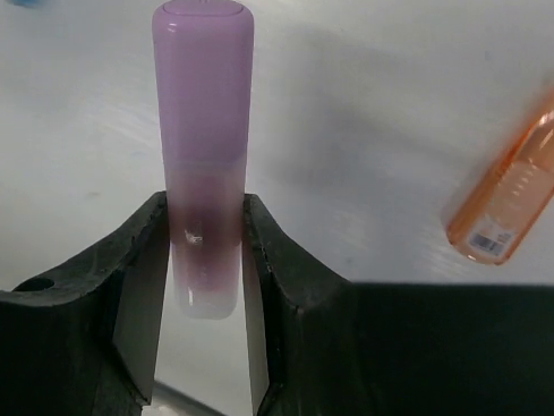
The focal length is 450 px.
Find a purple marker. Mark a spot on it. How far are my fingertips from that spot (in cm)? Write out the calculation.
Where the fingertips would meet: pixel (205, 204), depth ~ 14.9 cm
Purple marker: pixel (202, 36), depth ~ 10.5 cm
Forward = object depth - fingertip depth = 10.5 - 14.9 = -4.4 cm
Right of the fingertips ~ 0.1 cm
Down from the fingertips ~ -4.5 cm
Straight-line distance = sqrt(forward**2 + right**2 + down**2) = sqrt((-4.4)**2 + 0.1**2 + (-4.5)**2) = 6.3 cm
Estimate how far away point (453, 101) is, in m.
0.192
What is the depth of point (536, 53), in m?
0.178
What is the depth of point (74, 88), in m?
0.241
